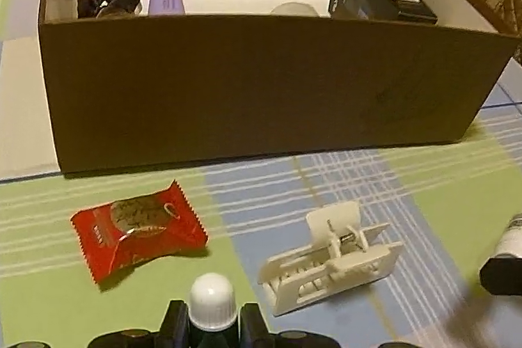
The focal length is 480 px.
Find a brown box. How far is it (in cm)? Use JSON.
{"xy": [206, 83], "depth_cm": 27.3}
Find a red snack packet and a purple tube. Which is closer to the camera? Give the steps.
Red snack packet: pixel (121, 233), depth ≈ 25.9 cm
Purple tube: pixel (164, 2), depth ≈ 41.8 cm
Depths: 25.9 < 41.8
Closer: red snack packet
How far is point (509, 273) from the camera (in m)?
0.192
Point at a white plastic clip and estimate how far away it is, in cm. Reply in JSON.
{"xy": [341, 259], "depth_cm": 24.4}
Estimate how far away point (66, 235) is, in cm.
28.2
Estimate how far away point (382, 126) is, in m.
0.345
